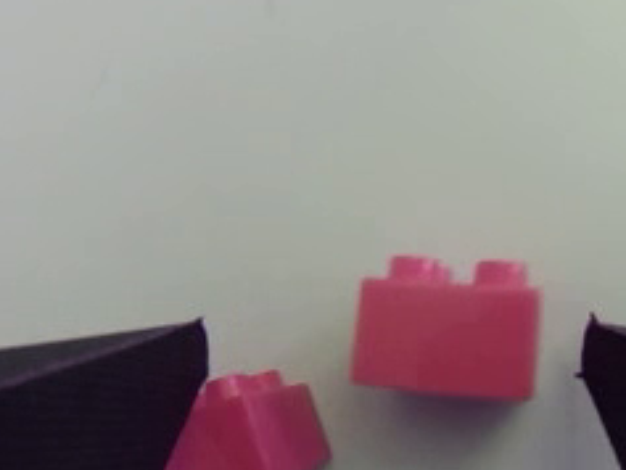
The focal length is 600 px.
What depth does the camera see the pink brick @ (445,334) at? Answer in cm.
9.8 cm
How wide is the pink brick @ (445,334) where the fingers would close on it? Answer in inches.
0.8 in
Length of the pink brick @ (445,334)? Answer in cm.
3.1 cm
